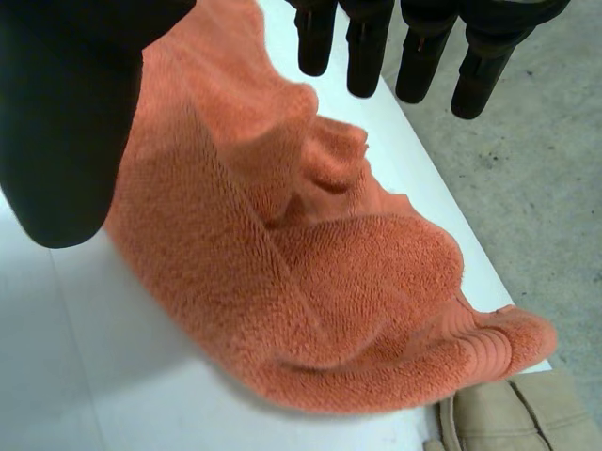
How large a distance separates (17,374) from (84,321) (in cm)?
2.3

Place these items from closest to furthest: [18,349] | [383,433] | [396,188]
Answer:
1. [18,349]
2. [383,433]
3. [396,188]

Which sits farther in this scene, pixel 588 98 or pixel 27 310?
pixel 588 98

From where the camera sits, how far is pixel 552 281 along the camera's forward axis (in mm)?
504

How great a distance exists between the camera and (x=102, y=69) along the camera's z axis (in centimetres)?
5.7

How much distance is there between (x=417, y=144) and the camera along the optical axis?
0.551 metres

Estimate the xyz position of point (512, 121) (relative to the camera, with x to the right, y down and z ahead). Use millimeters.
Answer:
(297, -140, 510)

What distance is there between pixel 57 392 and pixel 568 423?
0.320 m

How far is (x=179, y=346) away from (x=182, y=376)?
0.038 feet

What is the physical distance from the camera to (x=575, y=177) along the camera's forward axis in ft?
1.545

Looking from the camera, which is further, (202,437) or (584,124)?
(584,124)

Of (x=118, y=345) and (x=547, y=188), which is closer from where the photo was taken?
(x=118, y=345)

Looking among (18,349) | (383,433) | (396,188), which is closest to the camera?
(18,349)

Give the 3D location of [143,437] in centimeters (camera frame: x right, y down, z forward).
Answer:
(-5.3, 7.4, 12.7)

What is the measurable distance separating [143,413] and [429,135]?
0.569 meters

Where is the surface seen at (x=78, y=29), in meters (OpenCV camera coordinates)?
(-0.031, -0.027, 0.051)

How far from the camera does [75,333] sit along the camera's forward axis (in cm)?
12.7

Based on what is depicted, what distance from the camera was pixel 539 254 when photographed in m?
0.509

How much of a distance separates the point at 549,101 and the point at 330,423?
0.501m

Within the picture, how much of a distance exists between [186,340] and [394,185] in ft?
1.097

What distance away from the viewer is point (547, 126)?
483 millimetres

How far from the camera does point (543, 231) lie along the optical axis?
0.503 metres

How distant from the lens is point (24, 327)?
0.391 feet
